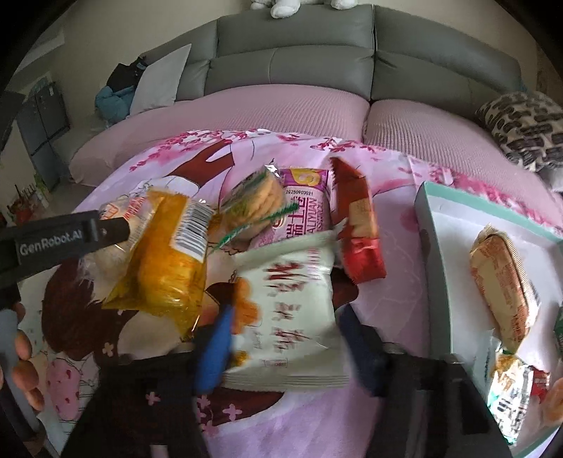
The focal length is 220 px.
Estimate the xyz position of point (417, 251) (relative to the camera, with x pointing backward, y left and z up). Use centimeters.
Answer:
(-14.8, -10.4, -0.2)

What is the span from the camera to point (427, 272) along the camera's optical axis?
13.1 cm

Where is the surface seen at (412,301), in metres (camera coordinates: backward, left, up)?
(-0.124, -0.085, -0.035)

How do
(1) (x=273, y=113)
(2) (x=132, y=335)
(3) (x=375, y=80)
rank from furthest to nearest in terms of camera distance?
(3) (x=375, y=80) > (1) (x=273, y=113) > (2) (x=132, y=335)

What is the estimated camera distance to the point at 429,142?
29.5cm

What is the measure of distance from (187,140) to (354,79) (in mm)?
702

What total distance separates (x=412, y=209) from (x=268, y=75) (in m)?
0.857

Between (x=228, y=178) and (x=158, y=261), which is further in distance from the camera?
(x=228, y=178)

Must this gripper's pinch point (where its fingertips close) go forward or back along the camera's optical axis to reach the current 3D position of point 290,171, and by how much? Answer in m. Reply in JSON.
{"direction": "forward", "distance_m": 0.041}

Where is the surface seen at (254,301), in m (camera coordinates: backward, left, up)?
(-0.110, 0.016, -0.028)

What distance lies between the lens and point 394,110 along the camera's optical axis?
44.7 centimetres

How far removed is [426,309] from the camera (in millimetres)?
119

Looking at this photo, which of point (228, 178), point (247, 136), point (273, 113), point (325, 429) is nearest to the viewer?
point (325, 429)

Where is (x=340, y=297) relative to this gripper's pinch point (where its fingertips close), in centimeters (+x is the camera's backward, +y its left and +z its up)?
(-0.4, -3.4, 0.6)

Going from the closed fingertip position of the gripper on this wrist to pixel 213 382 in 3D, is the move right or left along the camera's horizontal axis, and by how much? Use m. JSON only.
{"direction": "left", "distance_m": 0.028}

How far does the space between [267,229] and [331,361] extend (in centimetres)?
8.8

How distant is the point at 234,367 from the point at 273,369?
0.020 m

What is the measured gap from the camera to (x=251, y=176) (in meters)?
0.148

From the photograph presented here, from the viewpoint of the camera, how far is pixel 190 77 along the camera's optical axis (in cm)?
78.2

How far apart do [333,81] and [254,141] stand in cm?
65.2

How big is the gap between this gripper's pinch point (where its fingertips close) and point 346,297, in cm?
3.8

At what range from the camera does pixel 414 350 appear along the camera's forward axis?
104 mm

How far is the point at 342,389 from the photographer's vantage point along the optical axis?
97 mm

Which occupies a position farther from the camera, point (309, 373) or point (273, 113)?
point (273, 113)

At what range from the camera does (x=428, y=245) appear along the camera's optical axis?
0.437 ft

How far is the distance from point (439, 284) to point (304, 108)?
1.545 ft

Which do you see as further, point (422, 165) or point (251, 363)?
point (422, 165)
